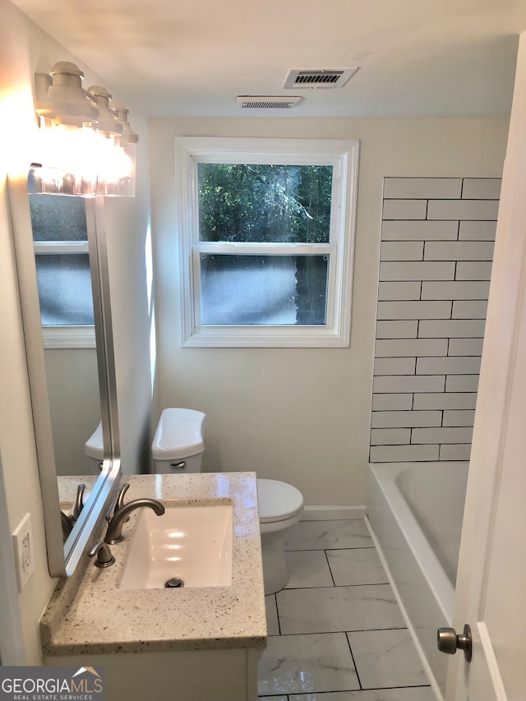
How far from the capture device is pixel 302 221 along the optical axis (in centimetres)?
285

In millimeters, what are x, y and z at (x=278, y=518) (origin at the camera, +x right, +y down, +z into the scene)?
(71, 783, 2496)

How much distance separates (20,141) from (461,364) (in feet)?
8.17

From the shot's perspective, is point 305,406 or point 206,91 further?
point 305,406

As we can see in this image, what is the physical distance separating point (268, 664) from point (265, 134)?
2383 mm

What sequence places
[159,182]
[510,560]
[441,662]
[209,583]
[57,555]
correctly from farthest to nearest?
[159,182]
[441,662]
[209,583]
[57,555]
[510,560]

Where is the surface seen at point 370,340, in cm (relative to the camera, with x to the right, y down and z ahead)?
(58, -5, 291)

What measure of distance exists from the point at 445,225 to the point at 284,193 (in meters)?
0.85

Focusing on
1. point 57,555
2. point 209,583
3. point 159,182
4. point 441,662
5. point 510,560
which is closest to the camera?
point 510,560

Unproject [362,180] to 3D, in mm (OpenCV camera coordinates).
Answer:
(499, -857, 2705)

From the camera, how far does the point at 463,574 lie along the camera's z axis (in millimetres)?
1409

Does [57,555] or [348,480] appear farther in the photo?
[348,480]

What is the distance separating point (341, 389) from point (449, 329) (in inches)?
26.0

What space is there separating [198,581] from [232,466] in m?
1.40

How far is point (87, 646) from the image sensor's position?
1.25 metres

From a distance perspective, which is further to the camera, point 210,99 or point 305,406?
point 305,406

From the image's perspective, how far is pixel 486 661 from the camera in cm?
104

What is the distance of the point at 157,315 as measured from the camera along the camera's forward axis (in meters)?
2.83

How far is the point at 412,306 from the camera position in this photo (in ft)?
9.37

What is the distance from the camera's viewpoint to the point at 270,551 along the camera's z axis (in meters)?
2.56

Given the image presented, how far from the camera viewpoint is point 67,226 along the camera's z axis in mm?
1444

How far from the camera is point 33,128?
116 centimetres

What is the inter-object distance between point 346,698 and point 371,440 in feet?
4.38
